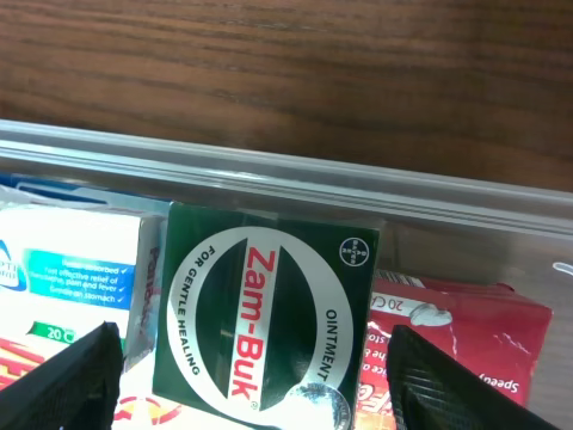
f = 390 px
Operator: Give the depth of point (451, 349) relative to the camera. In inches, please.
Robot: Approximately 4.8 in
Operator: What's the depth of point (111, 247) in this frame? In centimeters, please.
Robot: Approximately 11.4 cm
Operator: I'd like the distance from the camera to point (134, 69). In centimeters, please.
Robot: Approximately 17.3 cm
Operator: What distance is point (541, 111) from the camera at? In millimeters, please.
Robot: Approximately 159 mm
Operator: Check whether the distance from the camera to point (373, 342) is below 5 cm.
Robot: Nope
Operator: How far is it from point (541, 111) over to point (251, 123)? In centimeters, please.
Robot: Approximately 11.6 cm
